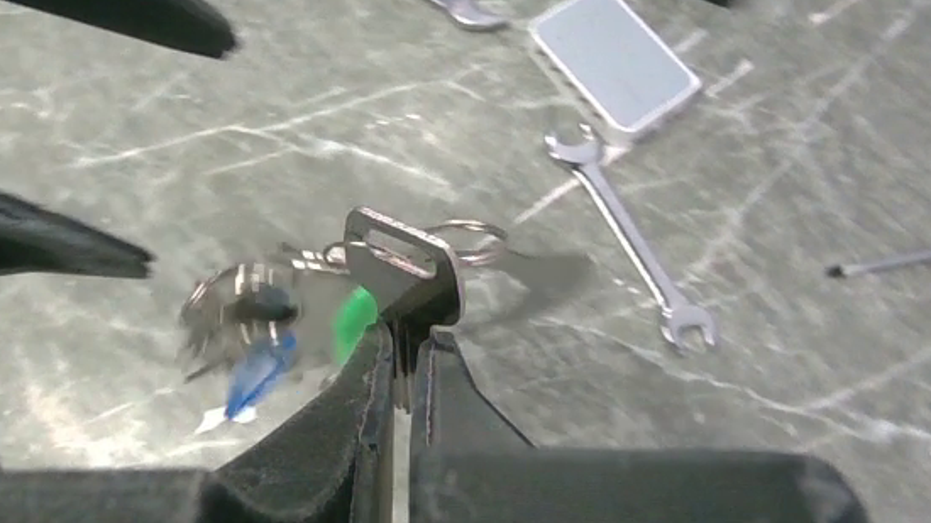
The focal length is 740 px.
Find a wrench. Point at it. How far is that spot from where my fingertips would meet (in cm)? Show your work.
Where the fingertips would meet: at (416, 344), depth ≈ 14.9 cm
Wrench: at (578, 154), depth ≈ 48.6 cm
Forward = object depth - fingertip depth = 48.6 - 14.9 = 33.7 cm
Right of the fingertips ≈ 9.4 cm
Down from the fingertips ≈ -8.3 cm
Total distance = sqrt(forward^2 + right^2 + down^2) = sqrt(33.7^2 + 9.4^2 + (-8.3)^2) = 36.0 cm
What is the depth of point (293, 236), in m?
0.466
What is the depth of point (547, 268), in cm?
46.2
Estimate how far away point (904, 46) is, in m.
0.528
